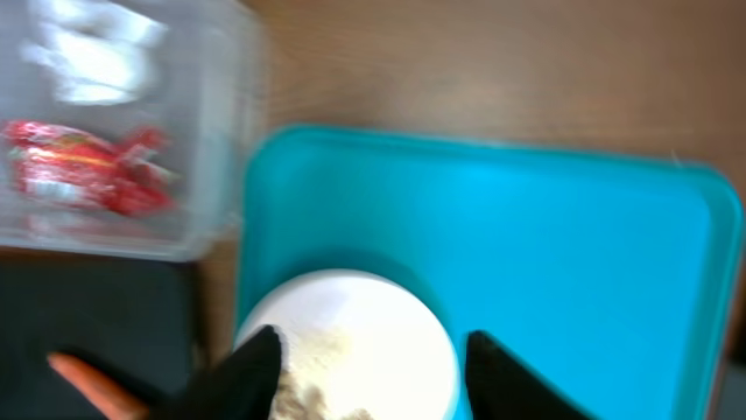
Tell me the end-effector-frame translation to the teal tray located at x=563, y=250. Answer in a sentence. The hand-frame displacement from the fingertips to the teal tray located at x=563, y=250 is 0.166 metres right, 0.103 metres down and 0.210 metres forward.
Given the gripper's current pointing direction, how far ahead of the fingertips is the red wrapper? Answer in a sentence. The along-axis distance from the fingertips to the red wrapper works out to 0.211 metres.
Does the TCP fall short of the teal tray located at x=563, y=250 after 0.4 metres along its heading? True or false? false
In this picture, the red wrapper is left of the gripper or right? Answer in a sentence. To bring the tool in line with the red wrapper, nudge it left.
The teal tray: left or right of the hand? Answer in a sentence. In this image, the teal tray sits on the gripper's right.
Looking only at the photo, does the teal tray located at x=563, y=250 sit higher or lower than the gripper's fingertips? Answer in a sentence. The teal tray located at x=563, y=250 is higher in the photo.
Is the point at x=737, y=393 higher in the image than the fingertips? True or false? False.
